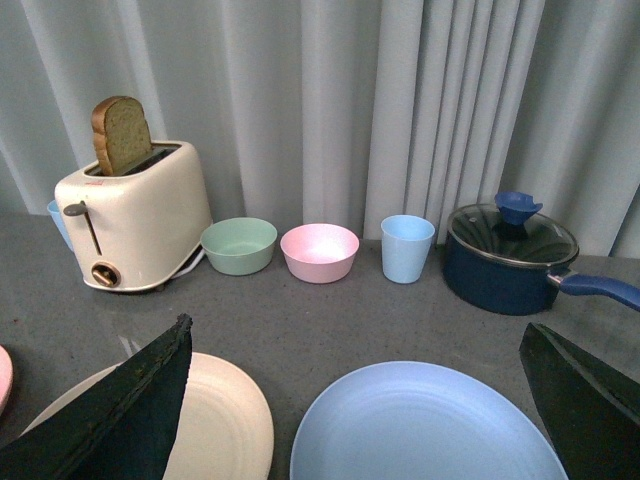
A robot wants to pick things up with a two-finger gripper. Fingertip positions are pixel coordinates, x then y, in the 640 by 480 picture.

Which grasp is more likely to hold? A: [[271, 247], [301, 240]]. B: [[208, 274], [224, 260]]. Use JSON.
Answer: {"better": "B", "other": "blocked"}

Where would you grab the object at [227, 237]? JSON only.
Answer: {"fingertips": [[252, 247], [282, 239]]}

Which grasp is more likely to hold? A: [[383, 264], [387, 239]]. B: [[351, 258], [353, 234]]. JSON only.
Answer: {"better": "A", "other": "misses"}

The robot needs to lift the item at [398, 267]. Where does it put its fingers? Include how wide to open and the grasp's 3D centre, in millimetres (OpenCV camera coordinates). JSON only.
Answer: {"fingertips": [[376, 250], [435, 256]], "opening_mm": 81, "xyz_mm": [119, 12, 555]}

